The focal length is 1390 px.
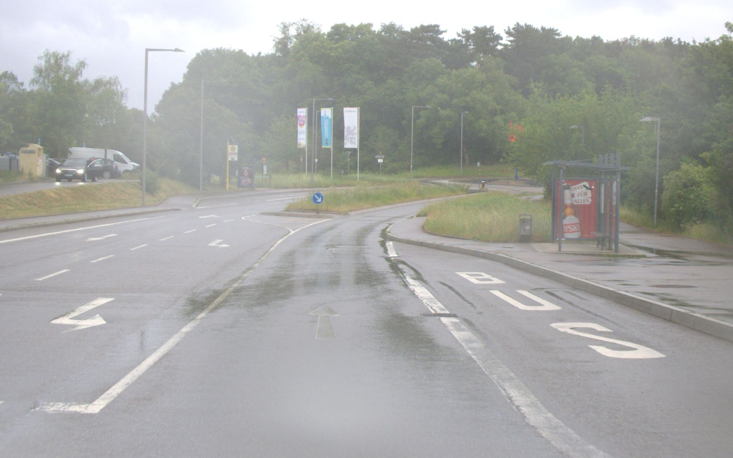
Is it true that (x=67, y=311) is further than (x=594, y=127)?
No

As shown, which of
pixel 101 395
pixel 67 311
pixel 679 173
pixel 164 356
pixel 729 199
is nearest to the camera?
pixel 101 395

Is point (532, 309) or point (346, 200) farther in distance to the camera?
point (346, 200)

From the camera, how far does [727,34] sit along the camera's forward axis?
60.0m

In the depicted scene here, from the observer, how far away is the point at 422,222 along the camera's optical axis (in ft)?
158

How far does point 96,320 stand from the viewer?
15016 millimetres

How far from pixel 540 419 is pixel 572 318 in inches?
282

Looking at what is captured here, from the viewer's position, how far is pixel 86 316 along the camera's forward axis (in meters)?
15.5

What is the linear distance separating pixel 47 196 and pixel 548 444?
49.8m

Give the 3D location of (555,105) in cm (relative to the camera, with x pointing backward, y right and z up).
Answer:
(-7946, 1084, 703)

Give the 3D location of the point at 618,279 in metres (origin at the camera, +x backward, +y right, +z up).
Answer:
(-21.62, 3.92, -0.78)

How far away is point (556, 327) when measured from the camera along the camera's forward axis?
50.0 feet

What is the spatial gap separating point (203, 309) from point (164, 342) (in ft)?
11.5

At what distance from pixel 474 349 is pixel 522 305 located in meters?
5.02

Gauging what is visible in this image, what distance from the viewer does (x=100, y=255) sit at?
86.2 feet

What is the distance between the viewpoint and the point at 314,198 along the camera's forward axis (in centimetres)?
7749

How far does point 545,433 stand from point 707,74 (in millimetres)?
52397

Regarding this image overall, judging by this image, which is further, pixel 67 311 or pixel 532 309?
pixel 532 309

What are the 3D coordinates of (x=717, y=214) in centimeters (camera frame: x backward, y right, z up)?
(-4911, 1241, 53)

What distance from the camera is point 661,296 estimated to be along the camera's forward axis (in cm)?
1885

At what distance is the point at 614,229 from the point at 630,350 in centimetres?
2498

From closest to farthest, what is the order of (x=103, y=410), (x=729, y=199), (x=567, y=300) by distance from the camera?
(x=103, y=410) < (x=567, y=300) < (x=729, y=199)

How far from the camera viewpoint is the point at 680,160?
57.5 metres
